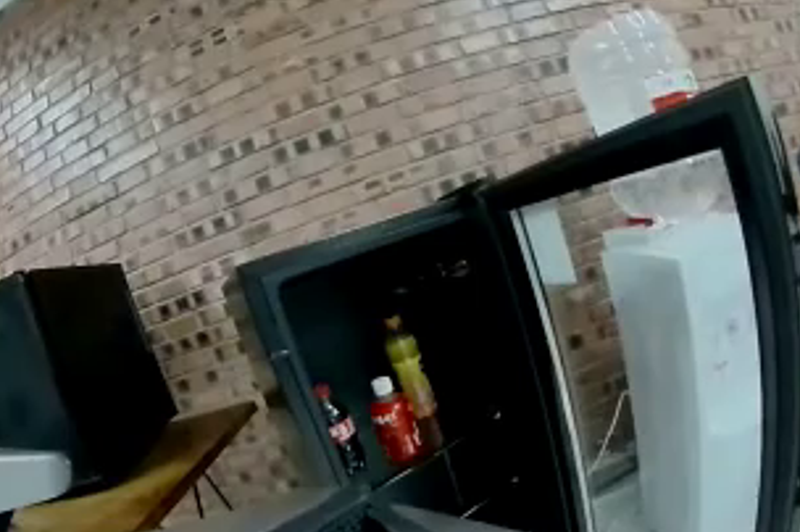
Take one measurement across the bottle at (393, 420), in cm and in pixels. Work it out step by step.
True span ~ 15.8 cm
Opposite edges: (380, 376), (406, 465)
Span in the image = sqrt((406 - 380)**2 + (465 - 376)**2) = 93 px
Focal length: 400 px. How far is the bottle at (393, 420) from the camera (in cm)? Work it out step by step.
Depth = focal length * true span / span in the image = 400 * 15.8 / 93 = 68.0 cm
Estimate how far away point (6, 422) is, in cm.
68.3
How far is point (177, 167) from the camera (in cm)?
111.1
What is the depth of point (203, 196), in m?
1.117
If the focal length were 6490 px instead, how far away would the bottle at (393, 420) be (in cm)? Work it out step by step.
Depth = focal length * true span / span in the image = 6490 * 15.8 / 93 = 1102.6 cm
